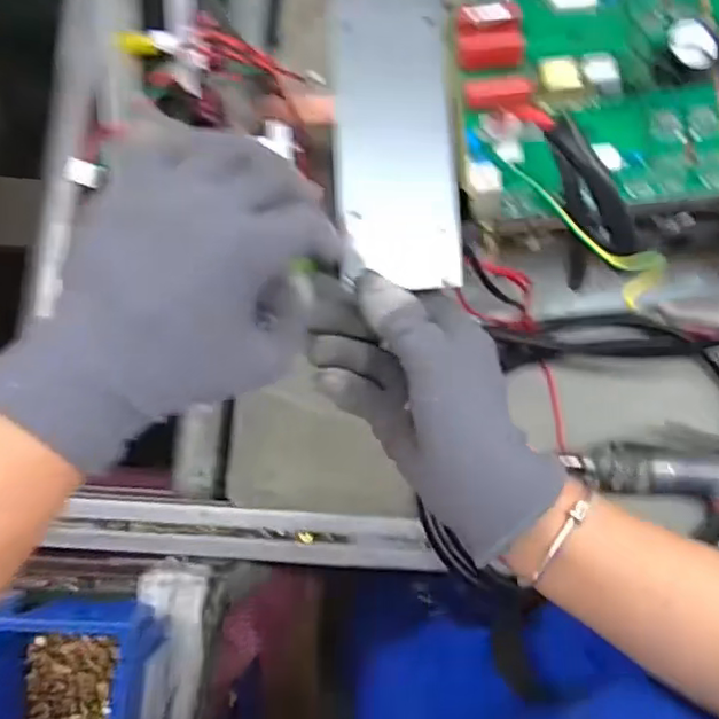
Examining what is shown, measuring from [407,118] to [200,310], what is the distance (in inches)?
6.40

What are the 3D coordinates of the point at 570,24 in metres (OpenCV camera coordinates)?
(0.114, -0.182, 0.358)

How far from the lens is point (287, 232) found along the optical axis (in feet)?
1.01

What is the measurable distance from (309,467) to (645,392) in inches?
11.60

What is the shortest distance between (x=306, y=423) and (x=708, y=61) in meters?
0.44

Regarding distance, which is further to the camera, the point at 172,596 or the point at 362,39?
the point at 172,596

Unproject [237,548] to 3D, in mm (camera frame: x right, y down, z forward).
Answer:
(-93, 154, 651)

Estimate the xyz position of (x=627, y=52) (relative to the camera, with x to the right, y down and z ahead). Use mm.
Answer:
(142, -163, 347)

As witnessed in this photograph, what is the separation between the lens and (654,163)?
1.125ft

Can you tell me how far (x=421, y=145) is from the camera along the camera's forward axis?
37.7cm

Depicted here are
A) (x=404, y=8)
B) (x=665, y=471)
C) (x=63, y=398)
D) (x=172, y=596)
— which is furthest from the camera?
(x=172, y=596)

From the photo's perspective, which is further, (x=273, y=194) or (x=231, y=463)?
(x=231, y=463)

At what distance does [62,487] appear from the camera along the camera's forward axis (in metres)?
0.29

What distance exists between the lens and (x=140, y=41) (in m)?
0.35

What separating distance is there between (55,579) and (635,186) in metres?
0.54

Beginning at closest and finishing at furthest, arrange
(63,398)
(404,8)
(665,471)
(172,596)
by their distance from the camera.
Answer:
1. (63,398)
2. (404,8)
3. (665,471)
4. (172,596)

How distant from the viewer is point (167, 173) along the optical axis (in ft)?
0.98

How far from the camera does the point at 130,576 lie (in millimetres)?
638

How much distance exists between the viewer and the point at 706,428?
56.3 cm

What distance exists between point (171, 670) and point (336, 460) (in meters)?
0.20

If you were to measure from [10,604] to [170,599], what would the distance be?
0.11m

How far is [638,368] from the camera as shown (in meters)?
0.57
